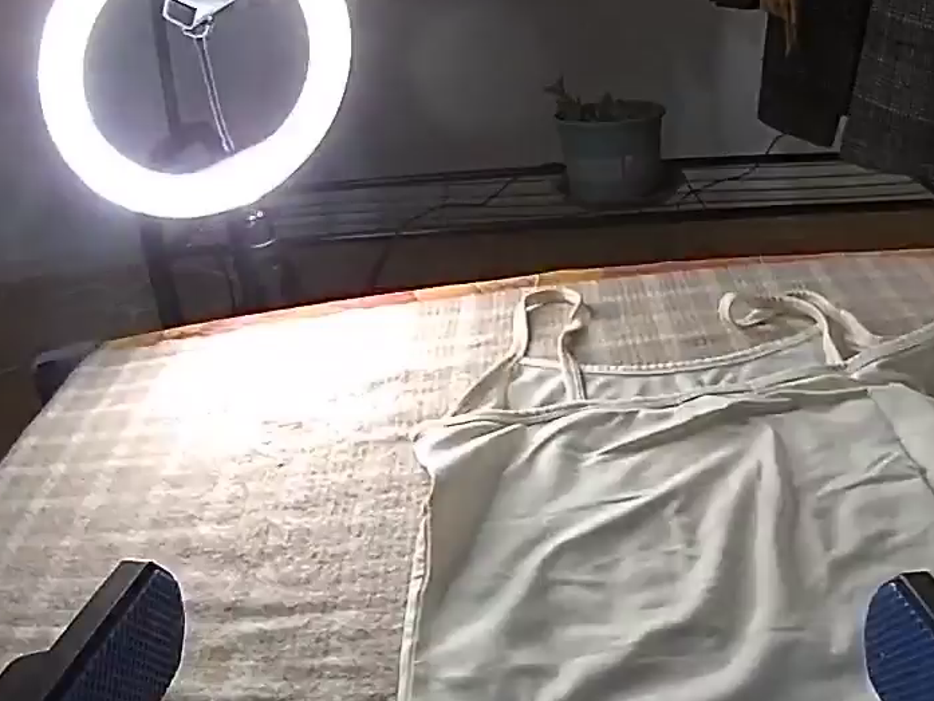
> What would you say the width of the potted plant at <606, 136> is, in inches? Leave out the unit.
5.1
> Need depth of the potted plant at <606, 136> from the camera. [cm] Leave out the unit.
103.4
